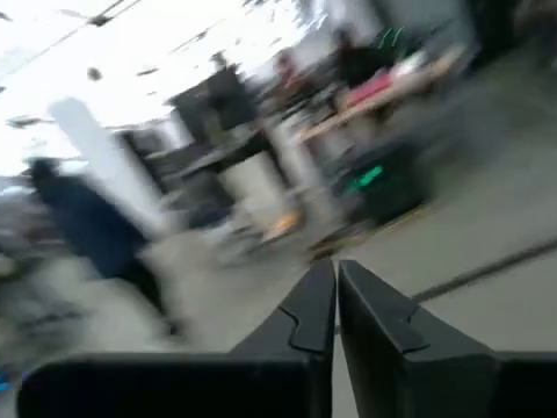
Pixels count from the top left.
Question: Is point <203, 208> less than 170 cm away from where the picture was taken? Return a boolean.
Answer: False

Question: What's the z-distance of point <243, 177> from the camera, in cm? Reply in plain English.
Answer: Looking through the camera, point <243, 177> is about 315.6 cm away.

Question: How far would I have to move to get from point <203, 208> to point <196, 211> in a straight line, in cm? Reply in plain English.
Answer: Point <203, 208> and point <196, 211> are 7.5 cm apart.

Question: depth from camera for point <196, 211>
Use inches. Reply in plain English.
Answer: From where the picture was taken, point <196, 211> is about 132.5 in away.

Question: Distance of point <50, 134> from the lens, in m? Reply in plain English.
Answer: From the viewpoint of this photo, point <50, 134> is 4.343 m away.

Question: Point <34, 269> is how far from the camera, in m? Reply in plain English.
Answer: The range from the camera to point <34, 269> is 4.190 m.

